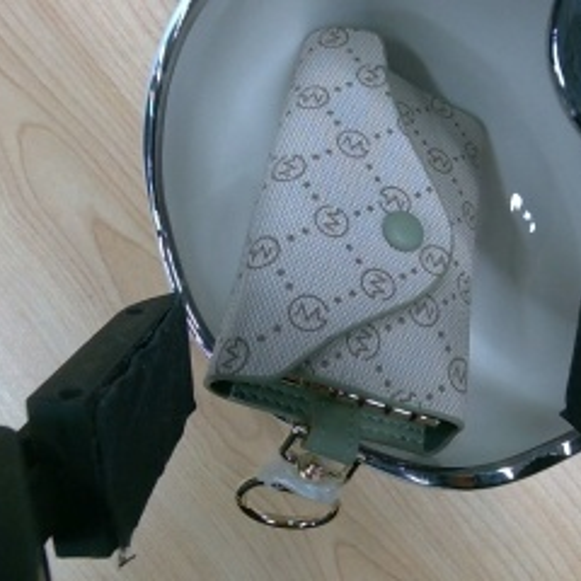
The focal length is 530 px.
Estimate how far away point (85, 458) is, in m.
0.06
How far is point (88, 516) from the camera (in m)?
0.07
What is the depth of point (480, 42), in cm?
15.4
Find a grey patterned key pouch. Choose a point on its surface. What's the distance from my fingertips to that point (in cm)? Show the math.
Where the fingertips would meet: pixel (377, 320), depth ≈ 11.2 cm
Grey patterned key pouch: pixel (342, 344), depth ≈ 11.8 cm
Forward = object depth − fingertip depth = 11.8 − 11.2 = 0.6 cm
Right of the fingertips ≈ -0.7 cm
Down from the fingertips ≈ 0.6 cm
Distance = √(forward² + right² + down²) = √(0.6² + (-0.7)² + 0.6²) = 1.1 cm
